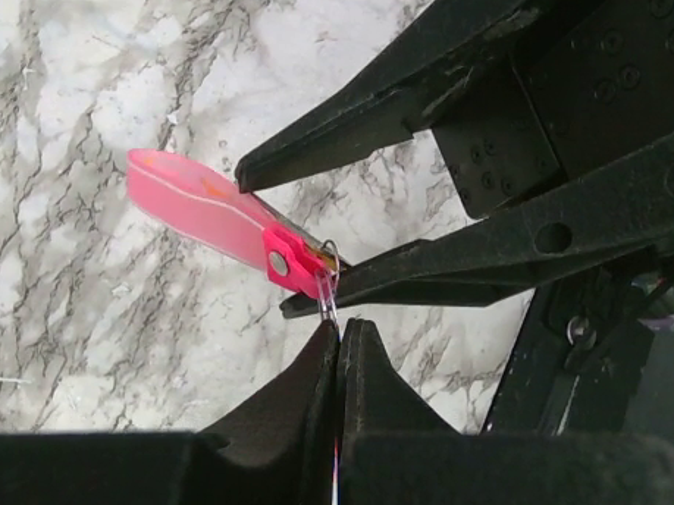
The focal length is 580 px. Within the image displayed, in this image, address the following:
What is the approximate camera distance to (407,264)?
0.519 feet

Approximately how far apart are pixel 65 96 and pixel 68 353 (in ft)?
0.54

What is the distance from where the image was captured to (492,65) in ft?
0.57

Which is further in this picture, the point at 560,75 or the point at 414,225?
the point at 414,225

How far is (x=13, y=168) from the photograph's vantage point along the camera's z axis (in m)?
0.36

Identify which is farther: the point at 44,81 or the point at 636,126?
the point at 44,81

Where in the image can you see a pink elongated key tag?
(209, 213)

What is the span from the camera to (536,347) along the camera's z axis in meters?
0.46

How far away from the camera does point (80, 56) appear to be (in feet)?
1.28

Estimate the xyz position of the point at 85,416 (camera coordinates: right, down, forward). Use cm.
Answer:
(-14.9, 9.8, 34.9)

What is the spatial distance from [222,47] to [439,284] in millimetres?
308

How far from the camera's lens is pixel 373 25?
0.47m

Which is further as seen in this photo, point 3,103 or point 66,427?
point 3,103

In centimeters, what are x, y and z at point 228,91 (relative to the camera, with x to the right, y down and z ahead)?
(-7.7, -11.5, 42.0)

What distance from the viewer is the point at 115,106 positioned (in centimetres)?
39.2

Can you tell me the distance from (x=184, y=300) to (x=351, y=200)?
142 mm

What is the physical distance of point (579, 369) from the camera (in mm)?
466
